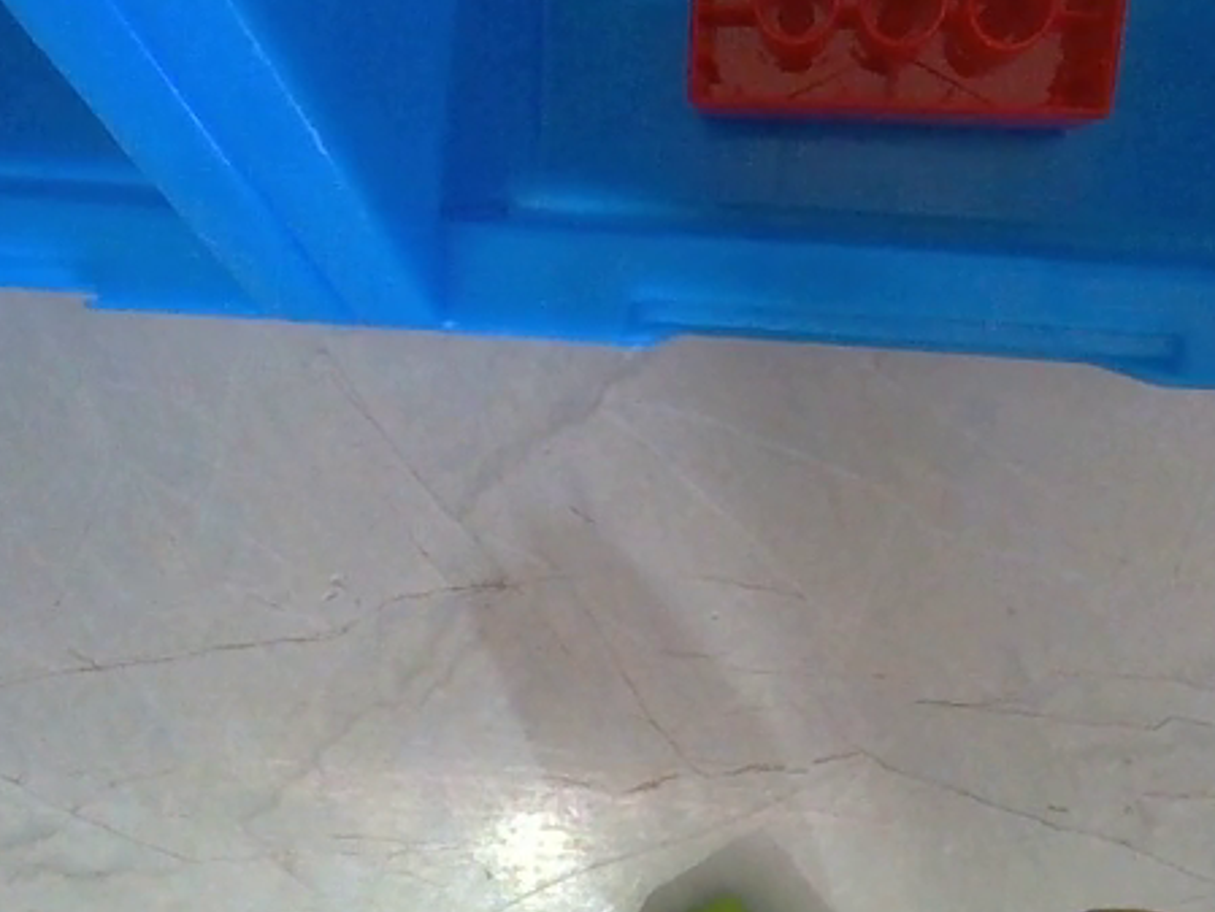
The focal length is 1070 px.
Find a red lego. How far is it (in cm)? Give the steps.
Pixel: (983, 20)
Edges: (694, 21), (1124, 21)
Apparent size = 1124 − 694 = 430 px
Physical size ≈ 6.5 cm
Depth = focal length × physical size ÷ apparent size = 1070 × 6.5 ÷ 430 = 16.2 cm
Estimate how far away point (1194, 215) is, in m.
0.182
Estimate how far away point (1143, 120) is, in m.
0.178
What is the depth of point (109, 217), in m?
0.148
